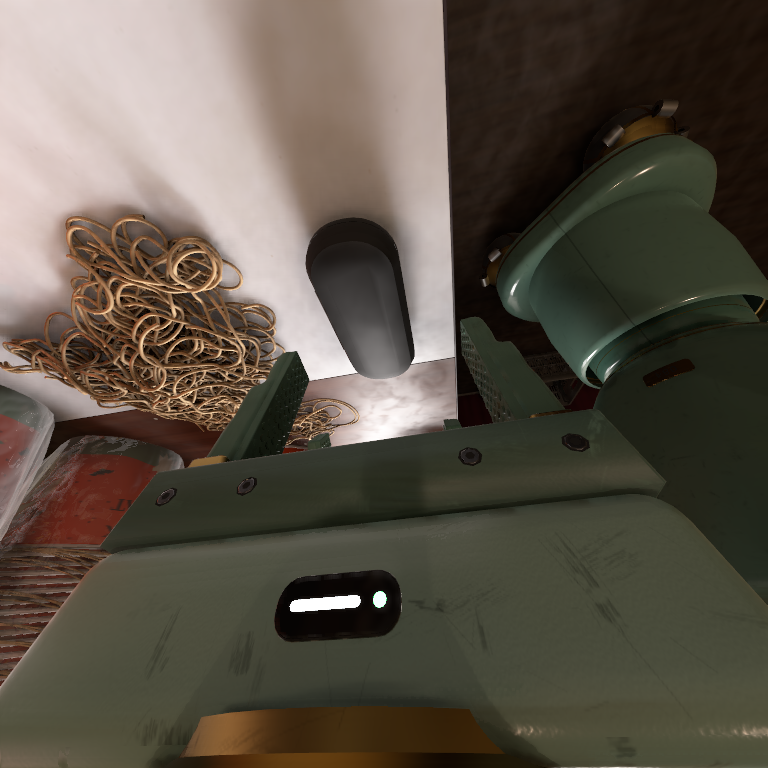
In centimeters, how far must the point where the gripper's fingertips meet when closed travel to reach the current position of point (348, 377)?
15.0

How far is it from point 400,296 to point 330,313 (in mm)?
47

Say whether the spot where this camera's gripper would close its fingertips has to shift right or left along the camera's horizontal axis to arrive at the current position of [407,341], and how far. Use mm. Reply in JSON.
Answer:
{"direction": "right", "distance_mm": 20}

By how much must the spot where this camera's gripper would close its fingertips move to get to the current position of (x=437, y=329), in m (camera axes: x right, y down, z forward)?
(0.048, -0.029, 0.090)

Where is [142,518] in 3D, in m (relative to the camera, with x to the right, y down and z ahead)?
(-0.054, 0.030, 0.063)

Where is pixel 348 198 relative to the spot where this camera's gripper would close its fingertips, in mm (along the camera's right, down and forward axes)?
(-17, -84, 3)

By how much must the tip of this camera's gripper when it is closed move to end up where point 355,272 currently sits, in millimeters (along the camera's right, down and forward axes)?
(-14, -45, 5)

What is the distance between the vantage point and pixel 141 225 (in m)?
0.16

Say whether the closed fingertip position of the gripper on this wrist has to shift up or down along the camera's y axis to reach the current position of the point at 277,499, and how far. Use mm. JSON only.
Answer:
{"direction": "down", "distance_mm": 42}

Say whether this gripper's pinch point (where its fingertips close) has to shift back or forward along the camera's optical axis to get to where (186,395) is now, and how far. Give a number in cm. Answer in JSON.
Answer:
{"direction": "forward", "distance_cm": 8.7}

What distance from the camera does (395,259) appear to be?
6.32 inches

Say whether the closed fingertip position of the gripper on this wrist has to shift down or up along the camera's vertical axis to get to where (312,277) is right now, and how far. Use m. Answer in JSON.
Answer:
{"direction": "up", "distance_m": 0.044}

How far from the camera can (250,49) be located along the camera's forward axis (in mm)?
110

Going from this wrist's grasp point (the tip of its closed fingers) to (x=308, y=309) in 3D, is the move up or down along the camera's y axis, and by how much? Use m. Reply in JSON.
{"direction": "up", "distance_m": 0.040}

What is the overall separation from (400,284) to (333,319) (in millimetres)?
50

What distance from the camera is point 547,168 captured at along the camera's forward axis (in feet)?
2.50

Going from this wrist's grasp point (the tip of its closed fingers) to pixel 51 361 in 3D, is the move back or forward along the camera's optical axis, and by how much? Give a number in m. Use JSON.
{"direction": "forward", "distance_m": 0.086}

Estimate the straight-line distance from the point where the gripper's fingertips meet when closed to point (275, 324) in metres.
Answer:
0.12

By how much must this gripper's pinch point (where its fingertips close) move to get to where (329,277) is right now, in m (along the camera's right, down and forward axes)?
(-0.028, -0.043, 0.007)

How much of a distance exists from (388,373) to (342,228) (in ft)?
0.39
